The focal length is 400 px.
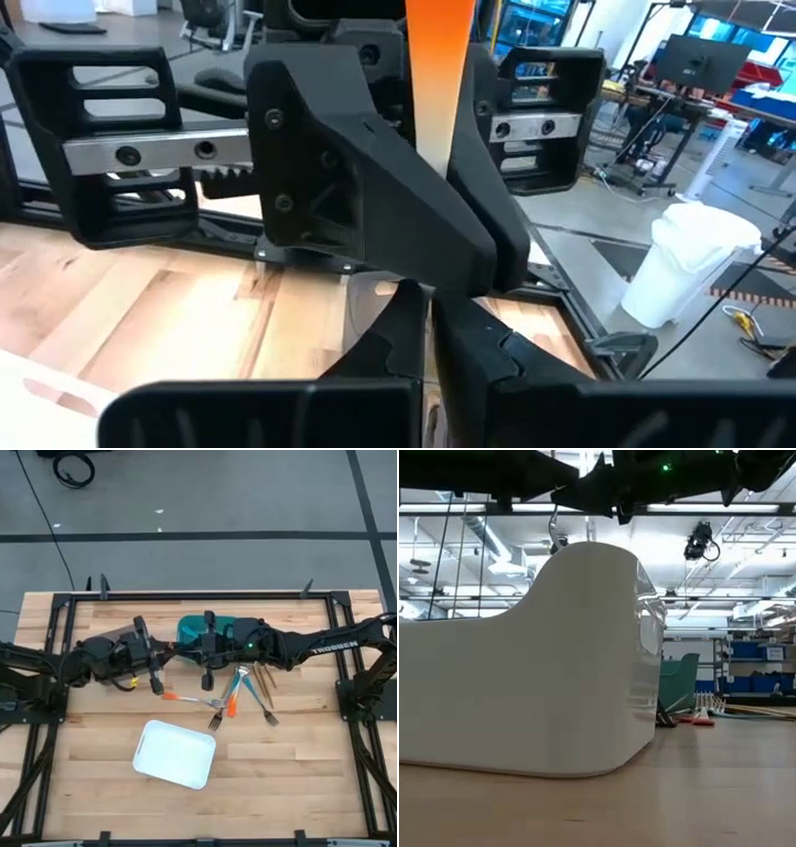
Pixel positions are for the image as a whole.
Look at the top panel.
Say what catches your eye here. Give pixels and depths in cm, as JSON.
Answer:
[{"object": "orange handle", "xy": [438, 75], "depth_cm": 8.5}]

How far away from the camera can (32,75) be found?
0.099 metres

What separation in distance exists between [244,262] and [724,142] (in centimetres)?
567.9

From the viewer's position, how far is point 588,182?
14.606 ft

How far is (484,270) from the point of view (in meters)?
0.077

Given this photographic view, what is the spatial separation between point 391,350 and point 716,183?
5904 millimetres

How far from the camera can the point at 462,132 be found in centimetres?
9.9

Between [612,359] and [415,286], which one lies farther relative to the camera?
[612,359]

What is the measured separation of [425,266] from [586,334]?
507 millimetres

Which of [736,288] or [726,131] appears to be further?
[726,131]

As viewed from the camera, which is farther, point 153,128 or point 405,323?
point 153,128

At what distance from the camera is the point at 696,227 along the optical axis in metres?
2.006

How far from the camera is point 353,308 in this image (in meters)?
0.475

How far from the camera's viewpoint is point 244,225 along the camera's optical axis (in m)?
0.542

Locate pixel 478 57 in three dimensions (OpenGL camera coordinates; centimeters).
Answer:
(2.6, 5.3, -12.6)

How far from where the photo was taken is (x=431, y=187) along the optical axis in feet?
0.278

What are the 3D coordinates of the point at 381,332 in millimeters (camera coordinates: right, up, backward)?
(-3, -19, -74)

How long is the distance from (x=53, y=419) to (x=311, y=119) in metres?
0.351
